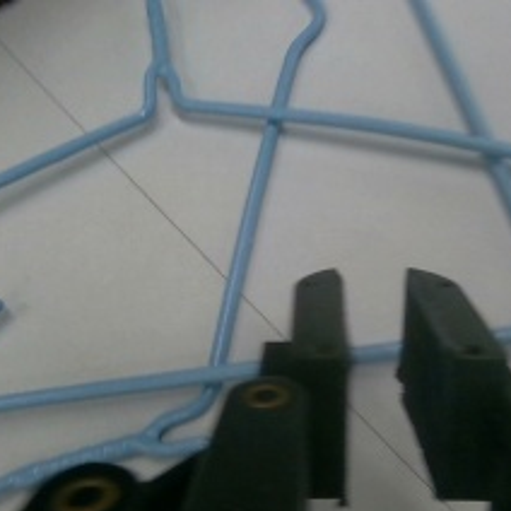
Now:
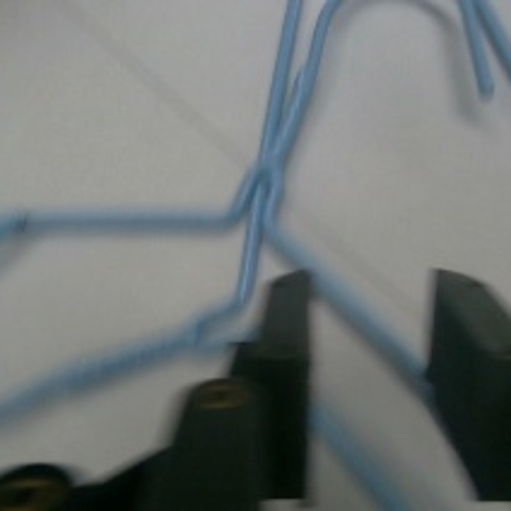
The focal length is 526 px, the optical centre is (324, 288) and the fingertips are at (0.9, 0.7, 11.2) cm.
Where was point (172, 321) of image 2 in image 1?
[133, 430]
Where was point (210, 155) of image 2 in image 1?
[180, 244]
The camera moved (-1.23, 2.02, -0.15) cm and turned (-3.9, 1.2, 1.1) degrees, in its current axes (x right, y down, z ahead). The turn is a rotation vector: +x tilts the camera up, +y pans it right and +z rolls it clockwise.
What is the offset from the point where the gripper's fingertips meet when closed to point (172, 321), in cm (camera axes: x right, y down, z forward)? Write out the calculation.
Match in image 1: (133, 430)
Lens distortion: small
Corrected for the turn = (133, 430) rotated by (3.9, -1.2, -1.1) degrees = (126, 397)
Parallax in y = 397 - 321 = 76 px
Pixels from centre = 397 - 288 = 109 px
Depth = (focal length * move down - pixels from centre * move ahead) / parallax = (526 * 2.02 - 109 * (-0.15)) / 76 = (1062.52 - (-16.35)) / 76 = 1078.87 / 76 = 14.2 cm
Right of the camera = (x - centre x) * depth / focal length = (172 - 324) * 14.2 / 526 = -4.1 cm
Down from the camera = (y - centre y) * depth / focal length = (321 - 288) * 14.2 / 526 = 0.9 cm
From the fingertips = (right, down, depth) - fingertips = (-4.1, 0.9, 14.2) - (0.9, 0.7, 11.2) = (-5.0, 0.2, 3.0) cm
Between the fingers? no
